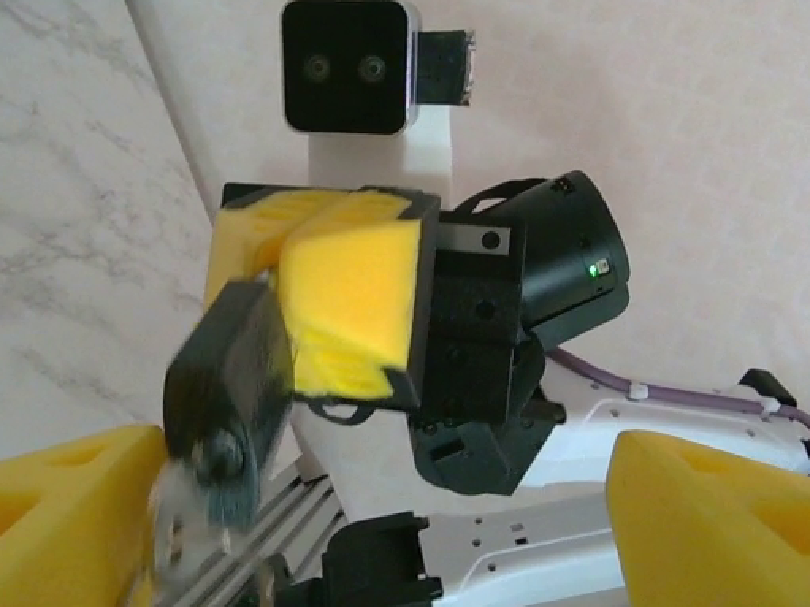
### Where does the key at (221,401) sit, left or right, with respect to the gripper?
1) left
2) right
1)

